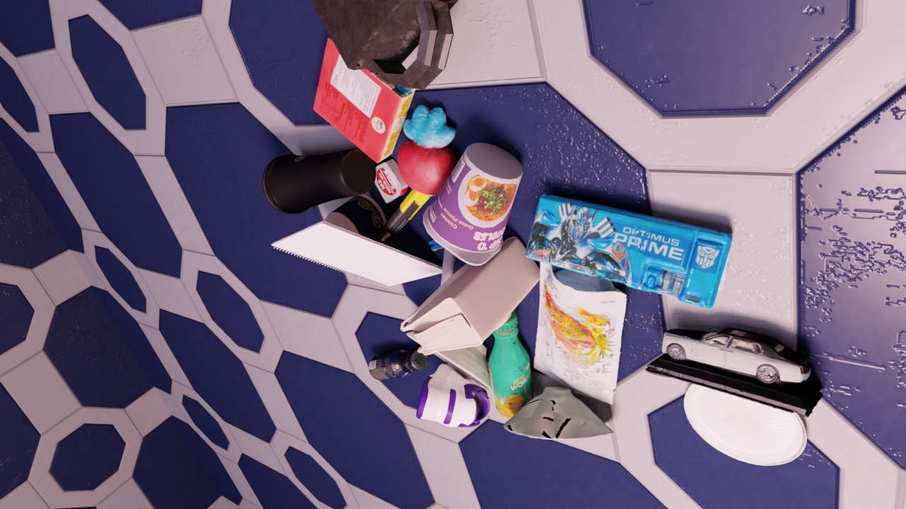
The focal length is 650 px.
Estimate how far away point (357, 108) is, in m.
0.959
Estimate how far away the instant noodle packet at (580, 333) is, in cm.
96.9
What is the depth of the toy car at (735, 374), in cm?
80.5
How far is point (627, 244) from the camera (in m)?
0.784
